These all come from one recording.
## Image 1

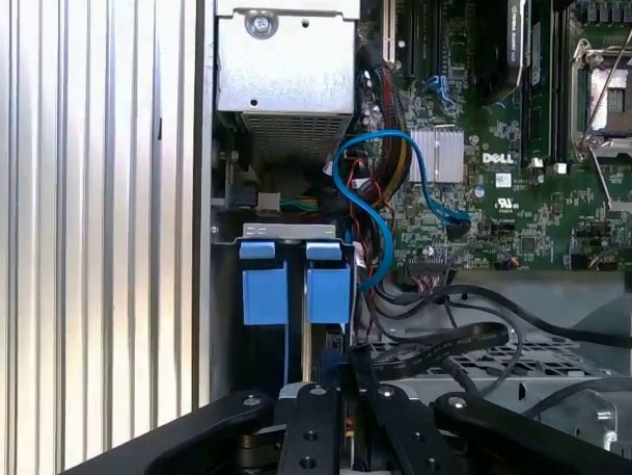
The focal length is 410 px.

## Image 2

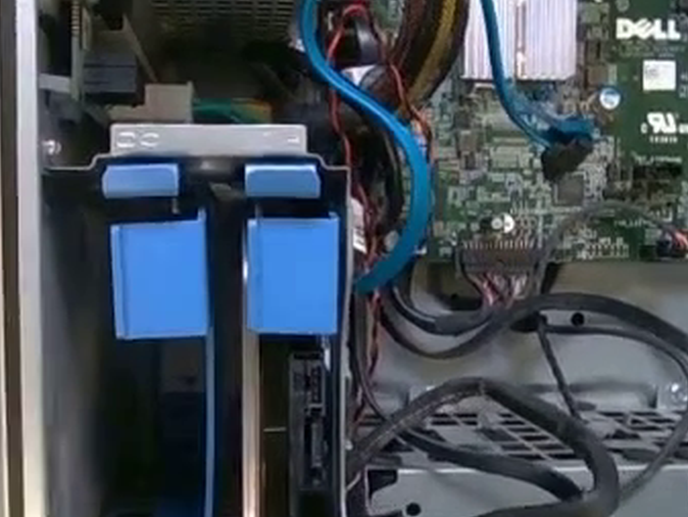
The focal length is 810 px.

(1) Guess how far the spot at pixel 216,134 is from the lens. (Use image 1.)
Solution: Looks like 19.0 cm.
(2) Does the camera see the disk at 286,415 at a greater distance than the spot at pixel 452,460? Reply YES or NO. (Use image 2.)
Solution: NO
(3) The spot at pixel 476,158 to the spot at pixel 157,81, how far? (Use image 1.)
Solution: Close to 27.2 cm.
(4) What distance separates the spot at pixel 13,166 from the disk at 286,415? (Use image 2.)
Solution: I get 8.3 cm.
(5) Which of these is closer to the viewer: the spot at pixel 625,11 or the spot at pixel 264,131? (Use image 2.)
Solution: The spot at pixel 264,131, by the look of it.
